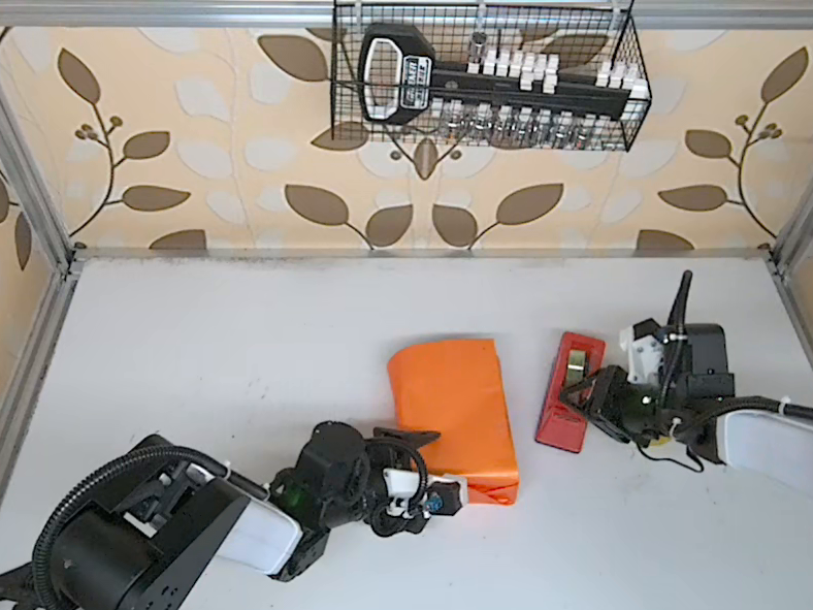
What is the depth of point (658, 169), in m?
1.13
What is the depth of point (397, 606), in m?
0.88
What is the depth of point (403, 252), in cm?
125.7
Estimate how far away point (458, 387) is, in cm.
99.1
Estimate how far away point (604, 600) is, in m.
0.91
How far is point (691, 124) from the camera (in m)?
1.08
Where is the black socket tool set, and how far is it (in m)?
(401, 81), 0.858 m
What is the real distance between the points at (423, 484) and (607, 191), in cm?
60.9
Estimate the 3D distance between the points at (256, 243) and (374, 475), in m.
0.55
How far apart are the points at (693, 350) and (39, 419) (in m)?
0.84
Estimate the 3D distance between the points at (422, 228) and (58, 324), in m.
0.59
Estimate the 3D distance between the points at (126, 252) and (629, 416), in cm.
83.1
